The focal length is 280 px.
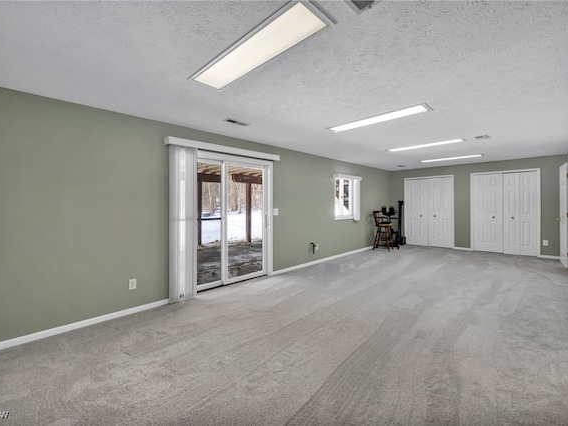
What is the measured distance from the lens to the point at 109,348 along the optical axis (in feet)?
8.06

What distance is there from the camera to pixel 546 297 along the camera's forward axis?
3.86 metres

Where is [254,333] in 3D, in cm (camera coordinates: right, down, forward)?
(-30, 120, 278)

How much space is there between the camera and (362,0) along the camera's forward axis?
150 cm

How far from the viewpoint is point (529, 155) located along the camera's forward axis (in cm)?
639

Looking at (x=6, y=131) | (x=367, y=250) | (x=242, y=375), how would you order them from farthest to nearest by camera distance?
(x=367, y=250)
(x=6, y=131)
(x=242, y=375)

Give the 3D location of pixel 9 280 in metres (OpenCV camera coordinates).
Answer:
(-2.53, 0.62, 2.48)

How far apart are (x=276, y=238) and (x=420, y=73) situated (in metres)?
3.49

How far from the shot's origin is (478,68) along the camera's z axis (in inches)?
89.6

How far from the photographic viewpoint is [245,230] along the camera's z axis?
18.7 ft

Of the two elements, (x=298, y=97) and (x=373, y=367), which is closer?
(x=373, y=367)

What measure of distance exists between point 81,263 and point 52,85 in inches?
69.0

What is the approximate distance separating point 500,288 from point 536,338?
1.78 meters

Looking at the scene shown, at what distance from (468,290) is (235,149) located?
403 cm

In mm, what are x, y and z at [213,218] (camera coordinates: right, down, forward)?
(-1115, 88, 4364)

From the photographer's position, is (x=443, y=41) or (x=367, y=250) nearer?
(x=443, y=41)

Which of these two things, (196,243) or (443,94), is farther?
(196,243)

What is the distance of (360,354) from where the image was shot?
94.8 inches

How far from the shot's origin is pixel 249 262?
5744 mm

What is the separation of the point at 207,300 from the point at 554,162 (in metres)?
7.88

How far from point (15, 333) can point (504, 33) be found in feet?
14.8

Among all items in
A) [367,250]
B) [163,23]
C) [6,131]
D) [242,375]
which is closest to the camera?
[163,23]

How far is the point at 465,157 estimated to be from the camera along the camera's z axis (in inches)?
258
